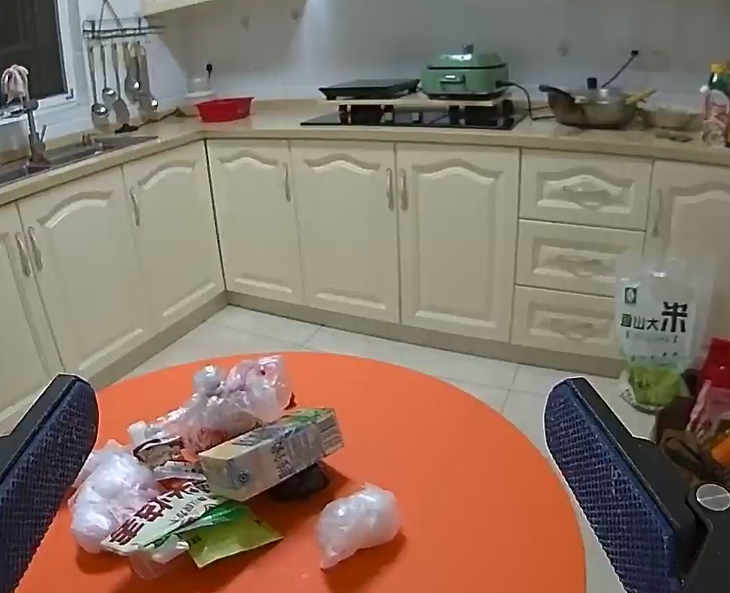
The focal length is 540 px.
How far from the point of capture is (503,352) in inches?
72.01

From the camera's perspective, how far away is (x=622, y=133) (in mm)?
1459

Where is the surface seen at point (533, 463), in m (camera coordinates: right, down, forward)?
(0.160, 0.160, 0.473)

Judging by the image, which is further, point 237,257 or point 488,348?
point 237,257

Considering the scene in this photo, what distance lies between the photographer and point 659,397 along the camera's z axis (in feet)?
4.730

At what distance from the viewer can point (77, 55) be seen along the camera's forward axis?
1.960 m

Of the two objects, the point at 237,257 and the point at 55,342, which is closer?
the point at 55,342

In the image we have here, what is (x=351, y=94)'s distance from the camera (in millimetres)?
1792

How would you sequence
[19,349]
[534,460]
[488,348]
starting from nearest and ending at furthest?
[534,460] < [19,349] < [488,348]

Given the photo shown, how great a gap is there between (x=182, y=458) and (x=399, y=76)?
1958 mm

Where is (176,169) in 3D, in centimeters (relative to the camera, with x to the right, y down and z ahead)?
(-71.6, -47.7, 190.5)

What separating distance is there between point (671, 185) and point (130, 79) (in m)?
2.300

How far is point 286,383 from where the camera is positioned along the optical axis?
1.548 feet

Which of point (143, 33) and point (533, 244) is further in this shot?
point (143, 33)

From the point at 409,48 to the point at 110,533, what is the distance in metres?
2.073

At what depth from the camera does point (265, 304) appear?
2225 millimetres

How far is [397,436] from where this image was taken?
52.5 centimetres

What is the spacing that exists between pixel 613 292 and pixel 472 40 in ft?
3.598

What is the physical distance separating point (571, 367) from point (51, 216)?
5.774ft

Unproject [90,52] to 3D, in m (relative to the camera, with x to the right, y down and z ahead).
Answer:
(-1.232, -1.083, 2.000)

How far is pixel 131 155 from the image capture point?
1.688m

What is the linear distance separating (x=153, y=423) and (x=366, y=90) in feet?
5.178

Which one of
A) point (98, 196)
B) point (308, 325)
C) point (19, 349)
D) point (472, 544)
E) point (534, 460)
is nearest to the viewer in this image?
point (472, 544)
